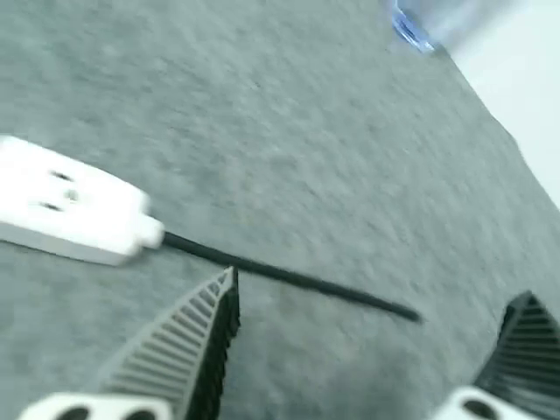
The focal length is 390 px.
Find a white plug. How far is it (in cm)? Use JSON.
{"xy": [63, 207], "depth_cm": 13.5}
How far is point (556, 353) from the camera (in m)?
0.086
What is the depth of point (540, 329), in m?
0.094
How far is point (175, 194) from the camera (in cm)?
17.3
